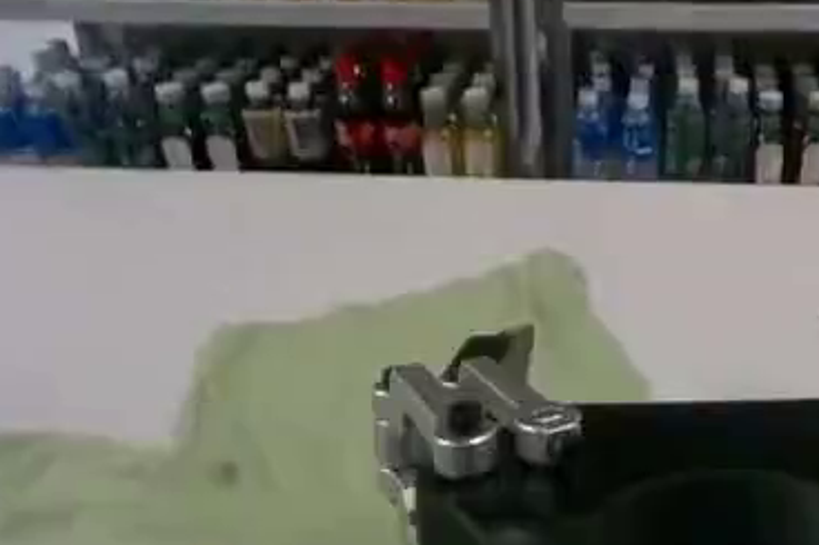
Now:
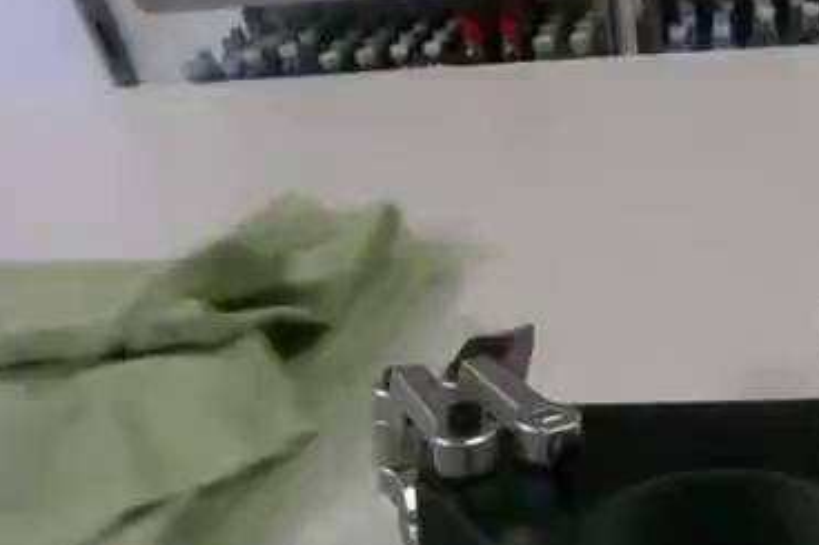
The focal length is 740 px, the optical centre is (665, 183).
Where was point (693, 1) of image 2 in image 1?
[608, 60]
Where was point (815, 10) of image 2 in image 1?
[743, 86]
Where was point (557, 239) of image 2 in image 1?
out of view
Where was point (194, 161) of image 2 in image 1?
out of view
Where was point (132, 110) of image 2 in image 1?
out of view
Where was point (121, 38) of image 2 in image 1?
out of view
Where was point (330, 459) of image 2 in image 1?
out of view
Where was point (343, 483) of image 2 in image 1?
out of view
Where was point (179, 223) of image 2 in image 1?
out of view
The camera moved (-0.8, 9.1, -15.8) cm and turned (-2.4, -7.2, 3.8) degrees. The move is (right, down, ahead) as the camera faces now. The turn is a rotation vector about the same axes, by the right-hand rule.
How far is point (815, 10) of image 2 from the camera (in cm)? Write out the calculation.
Match in image 1: (743, 86)
Lens distortion: small
With the camera's turn undone = (743, 86) rotated by (2.4, 7.2, -3.8) degrees = (832, 44)
Disparity in y = 44 - 10 = 34 px
Pixels from centre = 44 - 183 = -139 px
Depth = (focal length * move down - pixels from centre * move ahead) / disparity = (740 * 9.1 - (-139) * (-15.8)) / 34 = (6734 - 2196.2) / 34 = 4537.8 / 34 = 133.5 cm
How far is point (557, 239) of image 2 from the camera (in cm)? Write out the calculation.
Match in image 1: out of view, so can't triangulate
Depth: about 40.4 cm
